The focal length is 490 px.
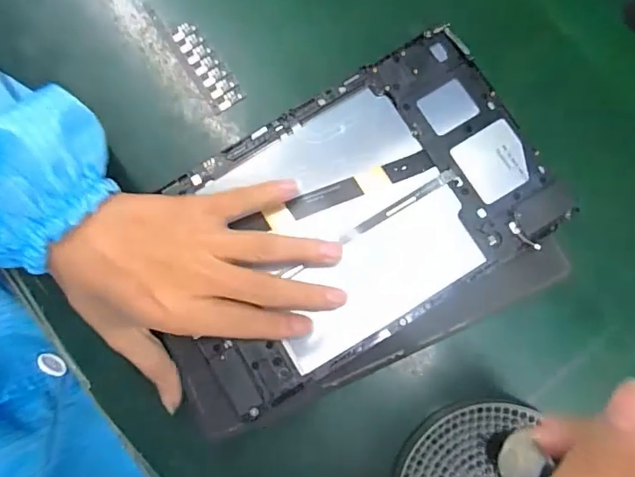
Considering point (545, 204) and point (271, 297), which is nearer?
point (271, 297)

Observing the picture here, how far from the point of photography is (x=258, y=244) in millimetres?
273

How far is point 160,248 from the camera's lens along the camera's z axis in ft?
0.840

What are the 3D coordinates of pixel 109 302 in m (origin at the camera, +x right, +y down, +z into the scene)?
(-0.108, 0.033, 0.255)

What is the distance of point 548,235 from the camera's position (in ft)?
0.980

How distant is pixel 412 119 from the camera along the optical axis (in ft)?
1.013

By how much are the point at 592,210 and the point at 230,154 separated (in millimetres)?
241

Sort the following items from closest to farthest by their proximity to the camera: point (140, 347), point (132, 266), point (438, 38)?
point (132, 266)
point (140, 347)
point (438, 38)

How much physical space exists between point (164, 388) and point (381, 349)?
0.425 feet

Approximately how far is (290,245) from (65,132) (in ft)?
0.426

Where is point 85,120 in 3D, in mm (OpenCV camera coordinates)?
(-124, -63, 261)

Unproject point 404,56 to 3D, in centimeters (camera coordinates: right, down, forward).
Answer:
(5.5, -11.6, 31.4)

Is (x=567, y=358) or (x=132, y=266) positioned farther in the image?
(x=567, y=358)

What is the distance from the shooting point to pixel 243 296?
26.9 centimetres

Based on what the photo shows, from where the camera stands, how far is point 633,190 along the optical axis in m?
0.328

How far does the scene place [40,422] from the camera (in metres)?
0.299

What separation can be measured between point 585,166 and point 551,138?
2.9cm

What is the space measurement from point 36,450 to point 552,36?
1.391 feet

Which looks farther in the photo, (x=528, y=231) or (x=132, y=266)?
(x=528, y=231)

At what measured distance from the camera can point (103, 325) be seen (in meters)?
0.267

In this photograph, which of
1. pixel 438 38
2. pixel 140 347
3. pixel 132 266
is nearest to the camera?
pixel 132 266

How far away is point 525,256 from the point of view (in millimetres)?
296

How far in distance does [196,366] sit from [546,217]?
227 millimetres
